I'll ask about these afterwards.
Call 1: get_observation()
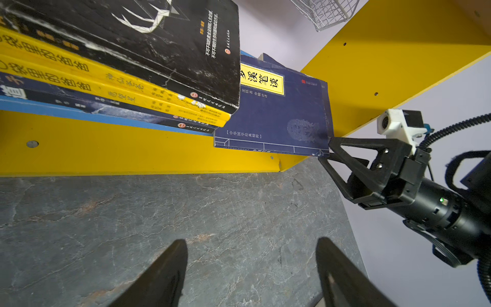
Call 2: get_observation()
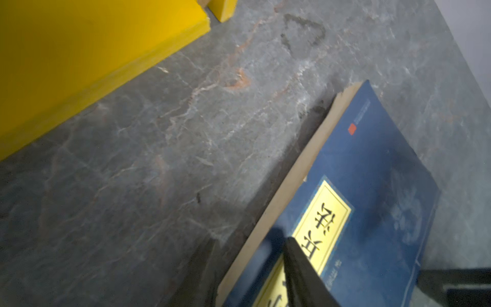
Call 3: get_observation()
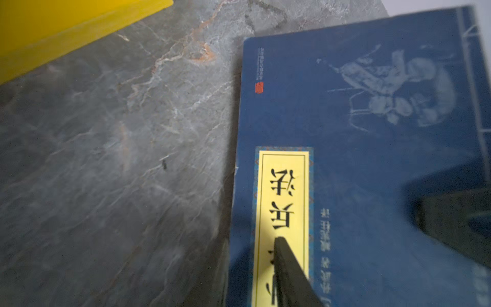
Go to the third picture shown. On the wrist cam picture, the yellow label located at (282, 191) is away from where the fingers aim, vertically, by 25 mm up.
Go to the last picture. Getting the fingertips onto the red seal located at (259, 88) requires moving 9 mm to the right, 71 mm up and 62 mm forward.
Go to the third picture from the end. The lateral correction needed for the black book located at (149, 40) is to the left.
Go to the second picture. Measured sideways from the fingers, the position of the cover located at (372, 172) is 92 mm to the right.
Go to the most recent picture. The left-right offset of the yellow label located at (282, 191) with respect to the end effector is 20 mm to the right.
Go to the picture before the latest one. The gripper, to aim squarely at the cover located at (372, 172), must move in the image up.
